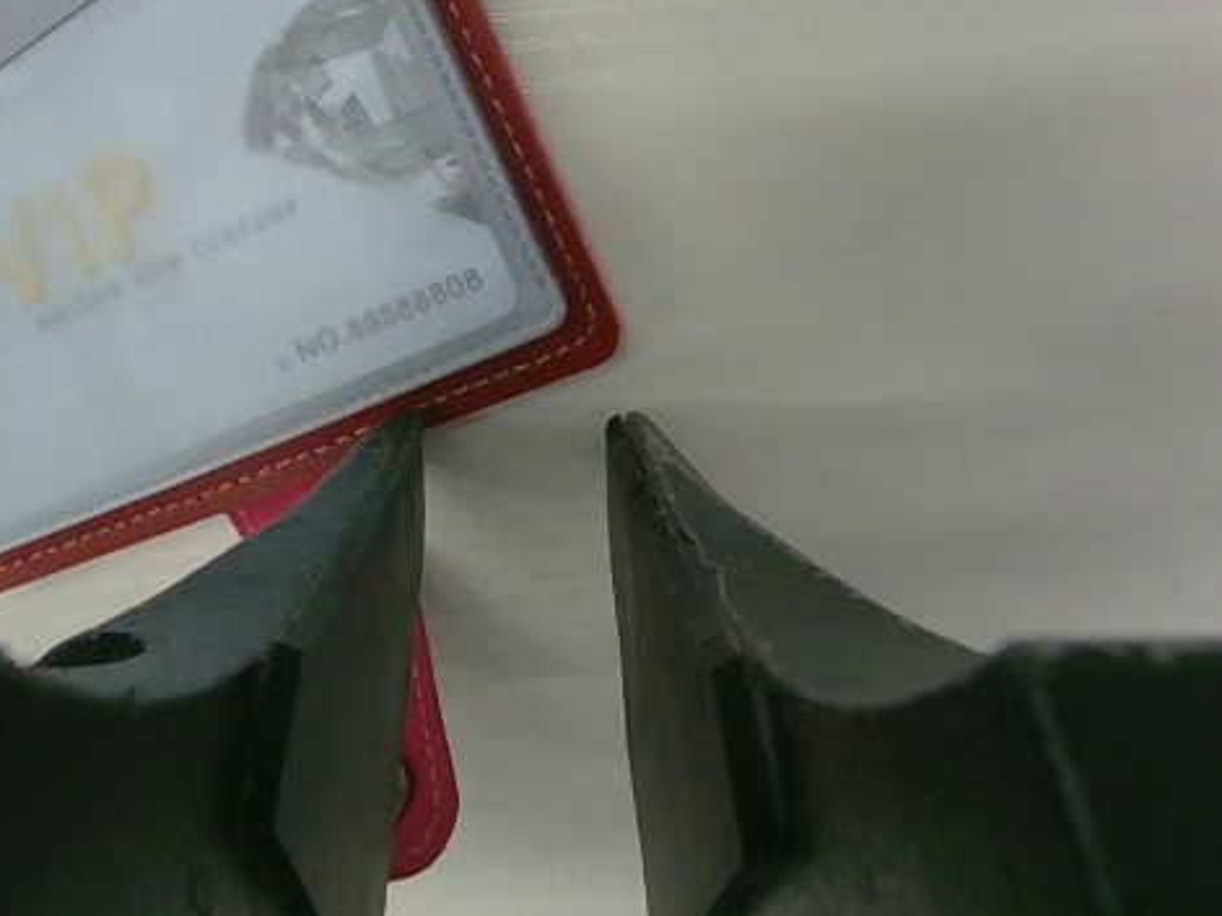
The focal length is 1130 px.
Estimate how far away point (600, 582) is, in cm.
16.0
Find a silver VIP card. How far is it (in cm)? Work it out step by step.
Location: (188, 245)
Edge pixels: (49, 35), (246, 453)
Apparent span = √((246 − 49)² + (453 − 35)²) = 462 px
True span ≈ 5.6 cm
Distance = focal length × true span ÷ apparent span = 1130 × 5.6 ÷ 462 = 13.7 cm
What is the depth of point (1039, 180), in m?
0.14
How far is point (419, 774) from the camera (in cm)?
16.8
